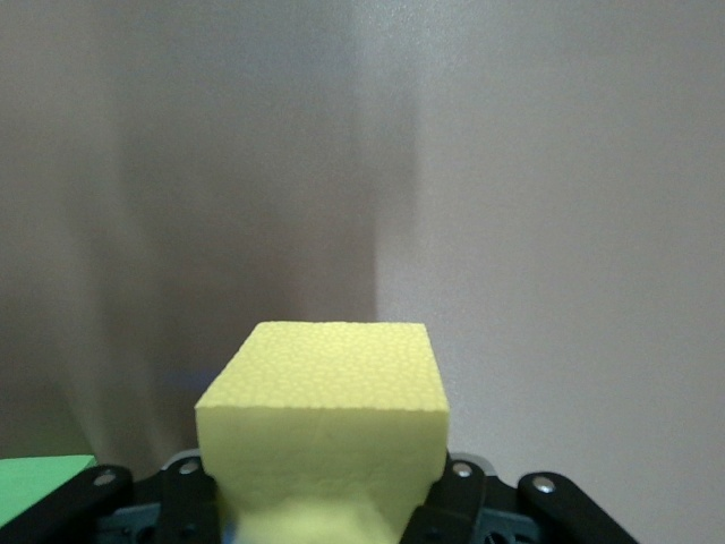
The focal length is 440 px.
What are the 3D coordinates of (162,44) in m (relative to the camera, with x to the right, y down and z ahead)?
(-0.096, -0.110, 0.206)

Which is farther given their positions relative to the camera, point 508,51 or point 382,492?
point 508,51

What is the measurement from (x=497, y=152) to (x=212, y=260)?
15.7 centimetres

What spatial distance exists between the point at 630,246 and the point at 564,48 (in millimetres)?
107

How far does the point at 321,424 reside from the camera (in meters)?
0.101

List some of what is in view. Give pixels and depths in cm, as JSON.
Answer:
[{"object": "yellow block", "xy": [322, 436], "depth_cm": 10.2}]

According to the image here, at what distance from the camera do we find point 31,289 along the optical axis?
0.232 meters

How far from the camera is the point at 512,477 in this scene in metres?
0.266

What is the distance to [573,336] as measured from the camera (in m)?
0.245

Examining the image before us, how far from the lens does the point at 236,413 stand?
0.335 feet

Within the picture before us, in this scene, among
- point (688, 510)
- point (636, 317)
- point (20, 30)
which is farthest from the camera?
point (688, 510)

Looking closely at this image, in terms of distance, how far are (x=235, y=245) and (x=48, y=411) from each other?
149 mm

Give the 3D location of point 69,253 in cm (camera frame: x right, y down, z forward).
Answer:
(-15.5, -1.2, 22.8)

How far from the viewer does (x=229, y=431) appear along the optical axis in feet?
0.339

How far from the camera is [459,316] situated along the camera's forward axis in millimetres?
241

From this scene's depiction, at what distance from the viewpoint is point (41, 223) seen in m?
0.224

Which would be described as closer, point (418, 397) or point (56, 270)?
point (418, 397)

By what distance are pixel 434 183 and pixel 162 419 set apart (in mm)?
202
